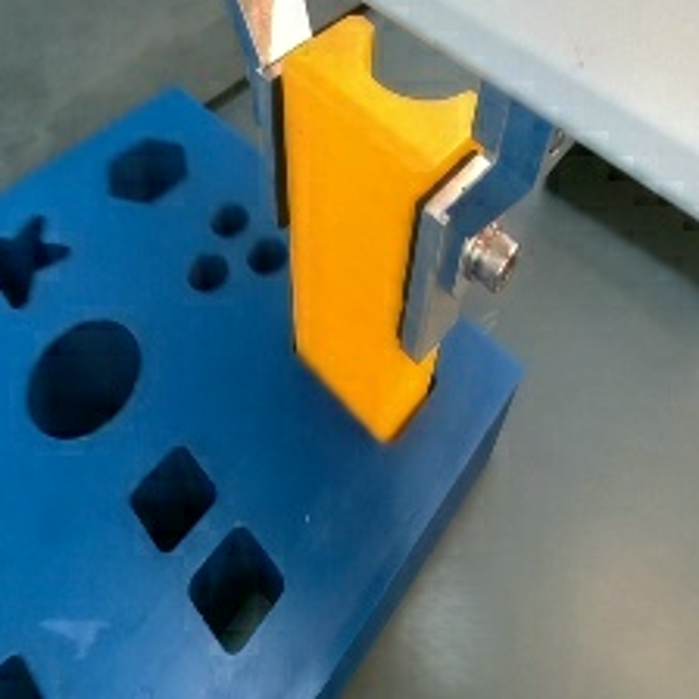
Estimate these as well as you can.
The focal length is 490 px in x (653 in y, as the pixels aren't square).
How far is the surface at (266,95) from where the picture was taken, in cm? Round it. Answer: Close to 13 cm.
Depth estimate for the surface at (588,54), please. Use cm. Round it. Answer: Maybe 7 cm.
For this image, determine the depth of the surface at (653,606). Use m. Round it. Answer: I'd estimate 0.20 m.
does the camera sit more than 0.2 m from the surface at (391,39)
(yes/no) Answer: yes
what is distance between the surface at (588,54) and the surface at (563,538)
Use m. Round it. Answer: Just about 0.18 m.
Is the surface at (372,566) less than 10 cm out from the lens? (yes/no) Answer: no
